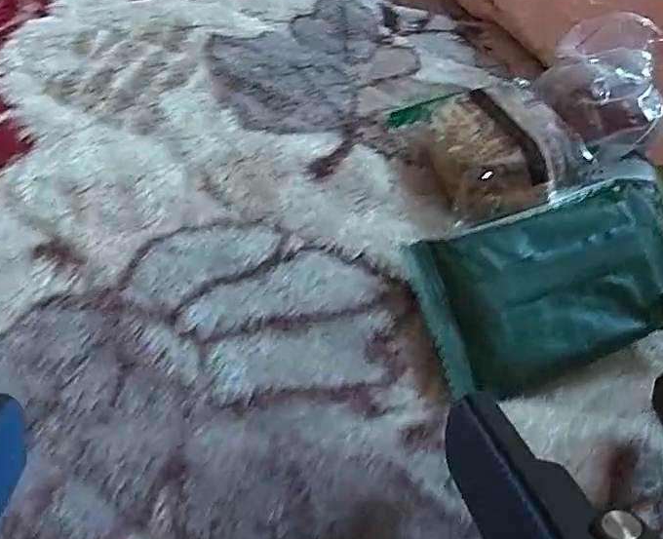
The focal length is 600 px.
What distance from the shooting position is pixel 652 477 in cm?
14.8

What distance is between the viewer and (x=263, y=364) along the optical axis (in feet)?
0.529

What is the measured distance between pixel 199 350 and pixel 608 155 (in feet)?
0.511

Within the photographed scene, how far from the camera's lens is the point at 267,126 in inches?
8.95

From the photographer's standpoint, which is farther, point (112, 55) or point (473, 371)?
point (112, 55)

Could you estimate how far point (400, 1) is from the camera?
0.337 m

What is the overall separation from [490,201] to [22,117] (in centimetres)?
18.9

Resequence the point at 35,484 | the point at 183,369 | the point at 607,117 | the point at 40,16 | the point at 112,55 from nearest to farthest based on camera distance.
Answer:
the point at 35,484 → the point at 183,369 → the point at 607,117 → the point at 112,55 → the point at 40,16

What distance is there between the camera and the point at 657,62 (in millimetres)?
220

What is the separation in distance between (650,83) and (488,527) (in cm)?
18.7

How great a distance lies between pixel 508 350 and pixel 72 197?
152mm

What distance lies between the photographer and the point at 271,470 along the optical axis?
0.442 feet

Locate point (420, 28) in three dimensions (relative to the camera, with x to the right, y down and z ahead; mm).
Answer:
(51, -127, 300)

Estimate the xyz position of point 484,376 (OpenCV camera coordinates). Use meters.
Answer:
(0.043, 0.030, 0.163)

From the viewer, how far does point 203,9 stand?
275 mm

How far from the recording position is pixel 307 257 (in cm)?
18.8

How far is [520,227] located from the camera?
0.589 ft

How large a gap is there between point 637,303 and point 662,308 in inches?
0.40

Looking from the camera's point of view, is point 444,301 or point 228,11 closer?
point 444,301

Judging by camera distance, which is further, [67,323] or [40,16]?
[40,16]

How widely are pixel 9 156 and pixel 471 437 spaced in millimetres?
195

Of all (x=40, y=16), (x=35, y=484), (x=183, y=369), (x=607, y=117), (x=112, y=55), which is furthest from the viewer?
(x=40, y=16)

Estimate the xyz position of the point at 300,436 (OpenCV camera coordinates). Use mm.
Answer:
(-7, 42, 146)
